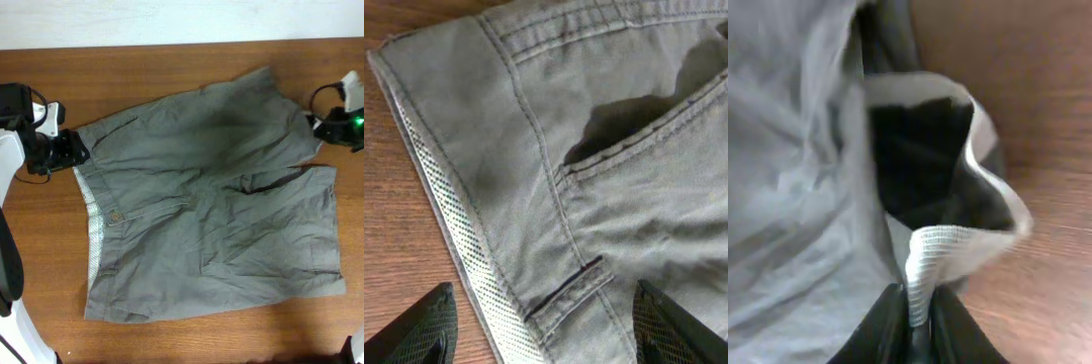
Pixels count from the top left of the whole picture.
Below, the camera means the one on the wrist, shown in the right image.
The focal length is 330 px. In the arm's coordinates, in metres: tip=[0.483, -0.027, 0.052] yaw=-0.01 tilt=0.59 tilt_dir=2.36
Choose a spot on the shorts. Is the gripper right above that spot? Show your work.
Shorts: at (729, 152)
Going straight down, the gripper lands at: (972, 257)
Error right in the picture ≈ -0.162 m
Error up in the picture ≈ 0.049 m
Picture right, in the arm's axes = (cos(yaw), sin(yaw)) = (cos(-0.01), sin(-0.01)) = (1.000, -0.010)
Picture up, in the arm's axes = (-sin(yaw), cos(yaw)) = (0.010, 1.000)
Move = error right × picture right + error up × picture up = -0.162 × (1.000, -0.010) + 0.049 × (0.010, 1.000) = (-0.162, 0.051) m
Goal = tip + move = (0.483, -0.027) + (-0.162, 0.051) = (0.321, 0.024) m
Length of the move = √((-0.162)² + 0.051²) = 0.170 m
Lined up (within 0.02 m)? 0.170 ≥ 0.02, so no
